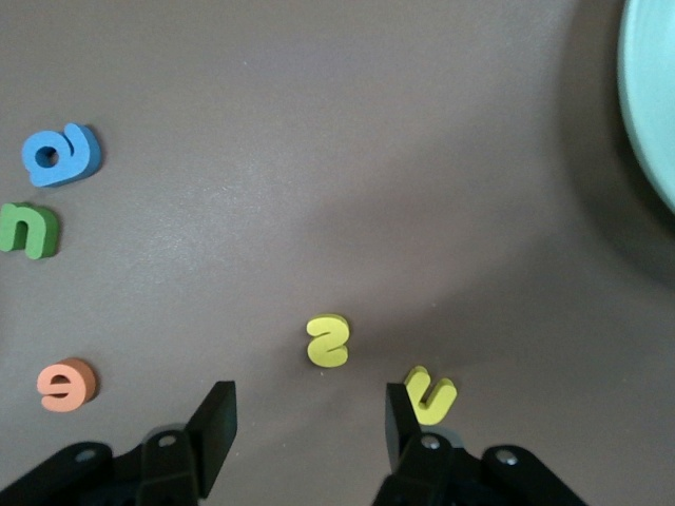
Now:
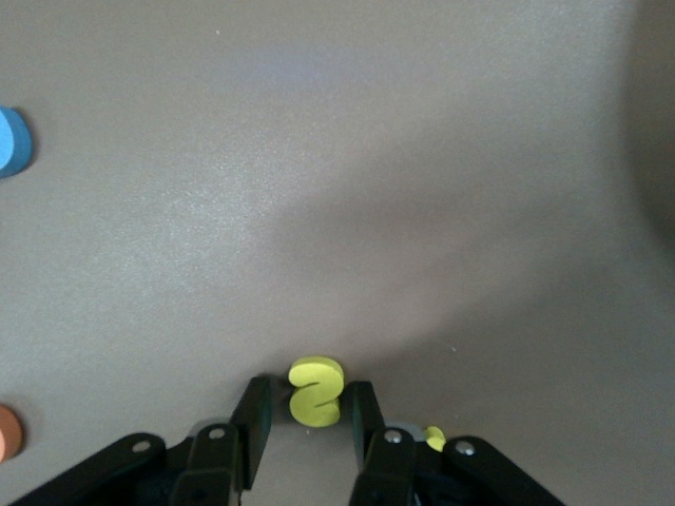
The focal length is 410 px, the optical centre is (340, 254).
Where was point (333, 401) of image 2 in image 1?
[341, 346]
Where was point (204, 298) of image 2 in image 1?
[238, 271]
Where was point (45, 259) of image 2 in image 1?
[112, 243]
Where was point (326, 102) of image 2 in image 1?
[330, 115]
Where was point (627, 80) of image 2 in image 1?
[562, 93]
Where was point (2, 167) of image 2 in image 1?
[82, 171]
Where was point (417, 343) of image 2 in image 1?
[405, 301]
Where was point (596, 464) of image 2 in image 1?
[547, 392]
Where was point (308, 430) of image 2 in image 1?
[322, 371]
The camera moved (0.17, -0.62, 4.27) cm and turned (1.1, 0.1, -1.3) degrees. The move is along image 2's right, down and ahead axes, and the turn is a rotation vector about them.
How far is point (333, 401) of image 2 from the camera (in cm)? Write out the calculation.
In image 1: (341, 346)
Lens distortion: small
With the camera's turn undone = (341, 346) rotated by (-1.1, -0.1, 1.3) degrees = (338, 354)
Disparity in y = 354 - 401 = -47 px
Pixels from centre = 354 - 254 = 100 px
Depth = (focal length × move down - pixels from centre × move ahead) / disparity = (410 × (-0.62) - 100 × 4.27) / (-47) = (-254.2 - 427) / (-47) = -681.2 / (-47) = 14.5 cm
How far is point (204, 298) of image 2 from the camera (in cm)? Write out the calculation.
In image 1: (238, 271)
Lens distortion: small
With the camera's turn undone = (238, 271) rotated by (-1.1, -0.1, 1.3) degrees = (237, 277)
Disparity in x = 237 - 204 = 33 px
Pixels from centre = 237 - 340 = -103 px
Depth = (focal length × move right - pixels from centre × move ahead) / disparity = (410 × 0.17 - (-103) × 4.27) / 33 = (69.7 - (-439.81)) / 33 = 509.51 / 33 = 15.4 cm
